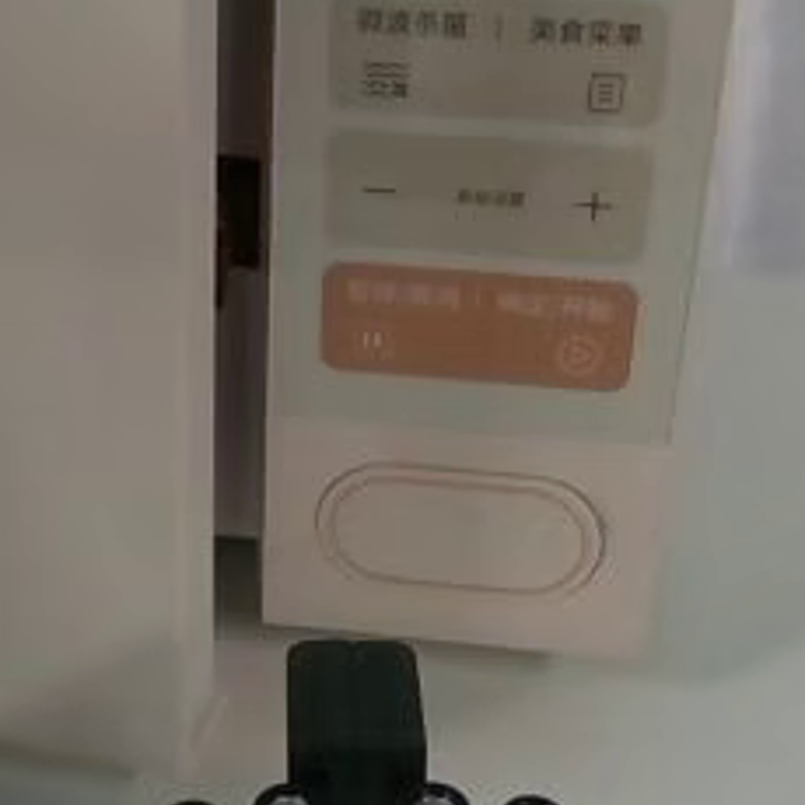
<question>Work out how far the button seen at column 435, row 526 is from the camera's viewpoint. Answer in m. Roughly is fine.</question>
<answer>0.28 m.</answer>
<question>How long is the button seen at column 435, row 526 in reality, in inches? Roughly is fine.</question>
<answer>2 in.</answer>
